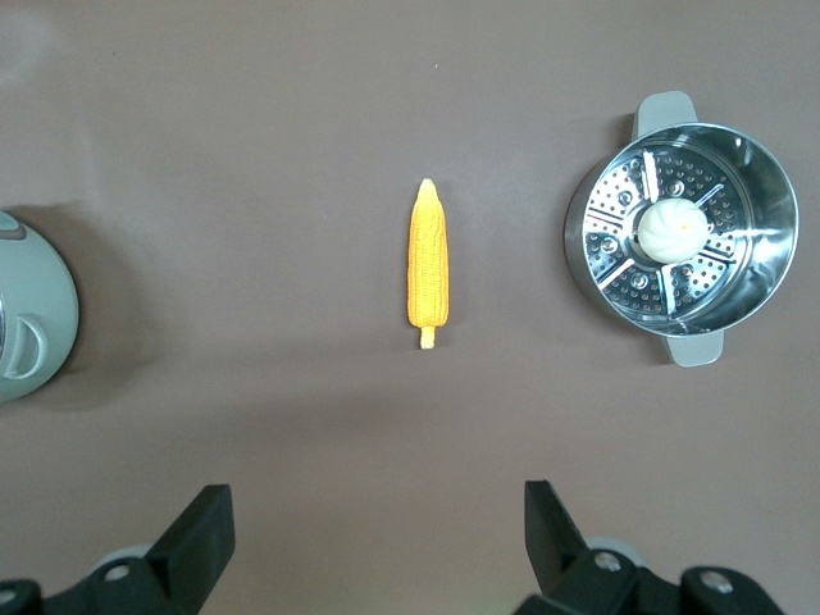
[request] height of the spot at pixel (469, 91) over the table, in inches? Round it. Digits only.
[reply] 0
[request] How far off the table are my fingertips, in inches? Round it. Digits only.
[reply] 19
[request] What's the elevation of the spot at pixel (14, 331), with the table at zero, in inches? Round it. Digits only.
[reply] 5
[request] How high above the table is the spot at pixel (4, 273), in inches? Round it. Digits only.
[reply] 4
